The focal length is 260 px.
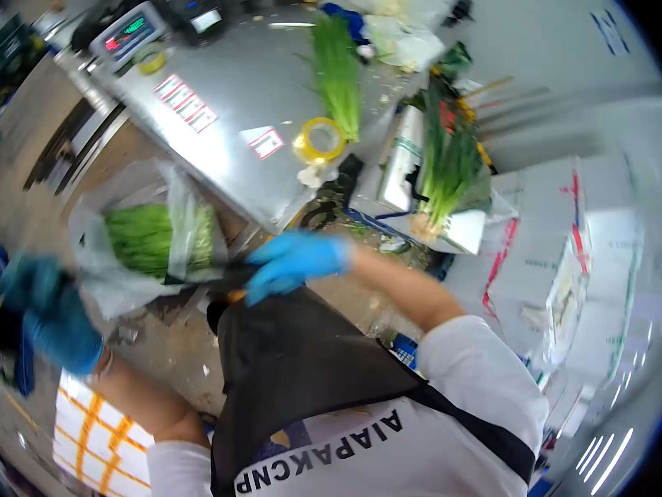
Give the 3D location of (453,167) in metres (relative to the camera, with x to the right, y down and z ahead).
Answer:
(0.507, -0.326, 0.922)

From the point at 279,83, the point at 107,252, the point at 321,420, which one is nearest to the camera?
the point at 321,420

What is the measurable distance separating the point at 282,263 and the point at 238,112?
17.83 inches

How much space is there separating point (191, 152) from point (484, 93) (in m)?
2.00

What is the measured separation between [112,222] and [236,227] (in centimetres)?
42.0

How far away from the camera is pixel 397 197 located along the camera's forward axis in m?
0.88

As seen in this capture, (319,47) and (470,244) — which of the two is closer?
(319,47)

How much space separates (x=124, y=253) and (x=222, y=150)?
1.319ft

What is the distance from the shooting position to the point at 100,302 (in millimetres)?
525

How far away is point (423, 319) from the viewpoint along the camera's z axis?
39.0 cm

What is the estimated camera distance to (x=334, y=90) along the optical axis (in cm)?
60.3

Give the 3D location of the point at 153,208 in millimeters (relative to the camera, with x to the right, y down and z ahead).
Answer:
(-511, -115, 602)

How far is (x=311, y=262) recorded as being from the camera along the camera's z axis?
32.6 cm

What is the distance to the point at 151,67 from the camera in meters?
0.42

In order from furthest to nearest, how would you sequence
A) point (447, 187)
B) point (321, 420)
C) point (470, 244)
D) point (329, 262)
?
point (470, 244) > point (447, 187) > point (329, 262) > point (321, 420)

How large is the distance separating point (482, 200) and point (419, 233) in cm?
44.4

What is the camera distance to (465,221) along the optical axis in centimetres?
102.2

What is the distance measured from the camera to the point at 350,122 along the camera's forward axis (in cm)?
61.7

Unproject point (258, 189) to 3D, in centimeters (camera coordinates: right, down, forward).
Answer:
(-17.1, -13.9, 57.5)

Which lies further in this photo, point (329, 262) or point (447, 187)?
point (447, 187)

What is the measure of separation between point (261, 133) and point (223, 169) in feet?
0.42

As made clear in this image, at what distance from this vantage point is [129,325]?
110.4 cm

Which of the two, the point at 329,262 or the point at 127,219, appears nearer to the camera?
the point at 329,262
